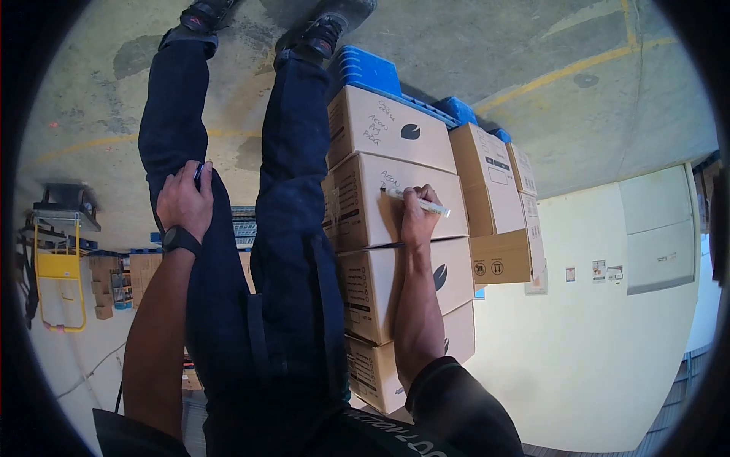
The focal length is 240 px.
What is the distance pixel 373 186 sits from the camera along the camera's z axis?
44.2cm

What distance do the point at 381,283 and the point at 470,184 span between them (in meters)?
0.46

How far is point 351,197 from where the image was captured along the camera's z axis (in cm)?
46.4

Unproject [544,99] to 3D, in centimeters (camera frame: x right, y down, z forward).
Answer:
(75.8, -56.1, 70.0)

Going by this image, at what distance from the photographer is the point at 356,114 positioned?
0.46 m

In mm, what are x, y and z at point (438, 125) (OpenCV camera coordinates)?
(202, -309, 645)

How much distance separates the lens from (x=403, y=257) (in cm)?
44.7

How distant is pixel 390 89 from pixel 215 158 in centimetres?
98.0

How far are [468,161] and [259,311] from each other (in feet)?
2.27

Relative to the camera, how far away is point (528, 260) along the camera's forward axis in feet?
2.75

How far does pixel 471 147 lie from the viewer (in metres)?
0.68

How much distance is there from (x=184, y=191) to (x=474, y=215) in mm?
719

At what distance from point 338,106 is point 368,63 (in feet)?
0.53

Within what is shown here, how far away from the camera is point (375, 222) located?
17.09 inches

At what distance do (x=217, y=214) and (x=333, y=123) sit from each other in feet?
1.08

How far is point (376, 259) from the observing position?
1.382 ft

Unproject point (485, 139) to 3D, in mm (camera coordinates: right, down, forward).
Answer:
(408, -313, 726)

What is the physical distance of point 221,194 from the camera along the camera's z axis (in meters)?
0.34
